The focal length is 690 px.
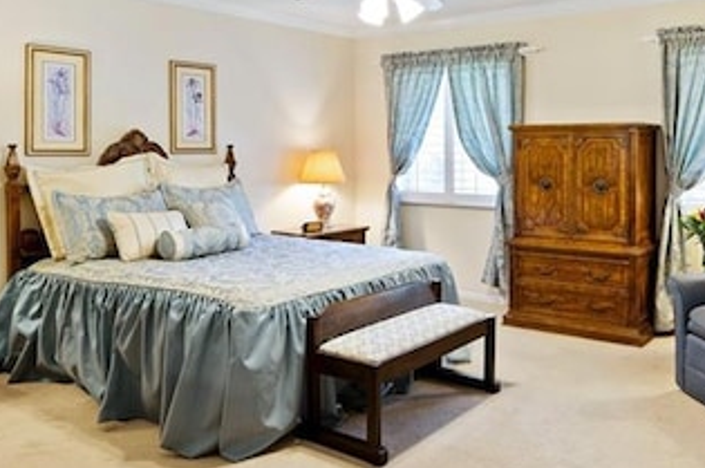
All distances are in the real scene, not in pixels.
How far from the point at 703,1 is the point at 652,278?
6.48 ft

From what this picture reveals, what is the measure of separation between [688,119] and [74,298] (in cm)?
387

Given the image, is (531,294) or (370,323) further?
(531,294)

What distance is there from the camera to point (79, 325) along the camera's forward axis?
13.1 ft

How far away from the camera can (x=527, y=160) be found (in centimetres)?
496

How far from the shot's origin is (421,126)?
5.94 m

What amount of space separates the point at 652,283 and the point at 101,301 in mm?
3400

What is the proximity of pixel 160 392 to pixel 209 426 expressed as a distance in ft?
1.23

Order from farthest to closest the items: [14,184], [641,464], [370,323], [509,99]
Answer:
[509,99]
[14,184]
[370,323]
[641,464]

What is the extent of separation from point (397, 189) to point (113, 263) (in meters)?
2.75

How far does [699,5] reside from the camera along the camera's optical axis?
4318mm

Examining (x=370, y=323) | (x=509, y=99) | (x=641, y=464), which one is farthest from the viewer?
(x=509, y=99)

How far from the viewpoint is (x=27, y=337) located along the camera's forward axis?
4282 millimetres

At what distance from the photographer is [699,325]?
11.0 ft

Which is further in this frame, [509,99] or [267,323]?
[509,99]

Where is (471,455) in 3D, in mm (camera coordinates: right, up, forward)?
(521, -930, 3033)

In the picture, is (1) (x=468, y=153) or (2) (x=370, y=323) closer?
(2) (x=370, y=323)

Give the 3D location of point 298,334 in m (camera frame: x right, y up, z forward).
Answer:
(-0.21, -0.43, 3.26)

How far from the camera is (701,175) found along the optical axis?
172 inches

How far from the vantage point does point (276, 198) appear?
596 cm

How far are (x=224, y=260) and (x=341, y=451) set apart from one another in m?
1.44

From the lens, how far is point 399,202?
6.26m

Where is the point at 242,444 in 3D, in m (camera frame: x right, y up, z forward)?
(-0.42, -0.86, 3.17)
